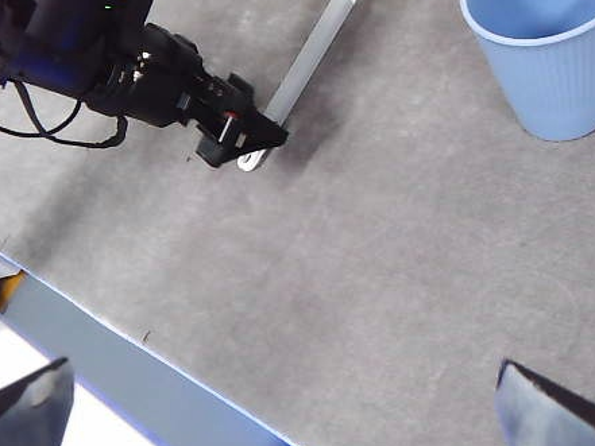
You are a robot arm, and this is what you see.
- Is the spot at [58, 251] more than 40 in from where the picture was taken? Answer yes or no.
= No.
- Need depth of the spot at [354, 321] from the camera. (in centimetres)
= 39.0
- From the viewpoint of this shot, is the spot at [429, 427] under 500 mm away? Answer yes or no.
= Yes.
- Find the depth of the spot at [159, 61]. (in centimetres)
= 37.1
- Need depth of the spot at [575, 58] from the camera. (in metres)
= 0.304
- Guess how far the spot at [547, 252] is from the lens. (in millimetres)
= 356
